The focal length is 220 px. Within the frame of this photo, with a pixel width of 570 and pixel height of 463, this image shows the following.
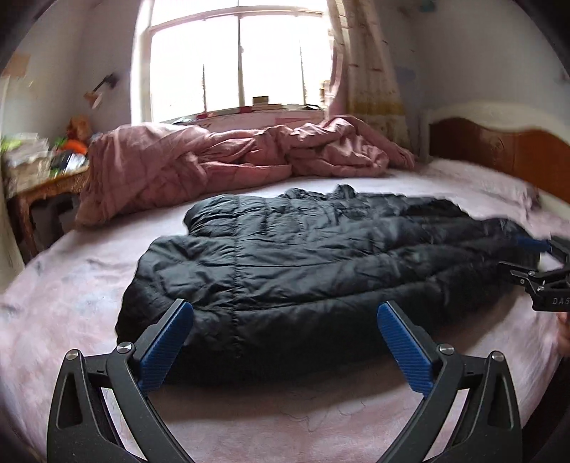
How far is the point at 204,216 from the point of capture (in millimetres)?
311

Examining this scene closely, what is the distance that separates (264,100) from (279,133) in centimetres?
68.7

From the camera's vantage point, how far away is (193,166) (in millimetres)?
598

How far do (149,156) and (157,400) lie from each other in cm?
58.4

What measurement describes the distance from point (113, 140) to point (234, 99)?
1.174 metres

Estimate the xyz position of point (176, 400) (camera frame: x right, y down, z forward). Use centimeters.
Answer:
(-7.3, 11.1, 10.6)

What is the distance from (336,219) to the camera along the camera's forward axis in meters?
0.305

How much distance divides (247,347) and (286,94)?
1641 millimetres

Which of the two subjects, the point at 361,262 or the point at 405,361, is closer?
the point at 405,361

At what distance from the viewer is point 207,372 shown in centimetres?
11.3

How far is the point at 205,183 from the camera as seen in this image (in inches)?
25.19

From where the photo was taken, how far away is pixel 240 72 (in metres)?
1.217

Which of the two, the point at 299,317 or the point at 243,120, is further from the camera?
the point at 243,120

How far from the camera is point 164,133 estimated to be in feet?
1.737

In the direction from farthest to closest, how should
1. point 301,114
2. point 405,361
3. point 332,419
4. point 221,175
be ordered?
point 301,114 > point 221,175 > point 332,419 > point 405,361

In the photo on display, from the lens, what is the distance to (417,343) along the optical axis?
65mm

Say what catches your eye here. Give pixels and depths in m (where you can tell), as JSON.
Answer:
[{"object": "black padded jacket", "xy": [303, 255], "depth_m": 0.183}, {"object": "bed", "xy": [72, 303]}]

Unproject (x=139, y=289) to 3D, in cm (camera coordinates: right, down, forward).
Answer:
(-10.7, 3.8, 13.4)
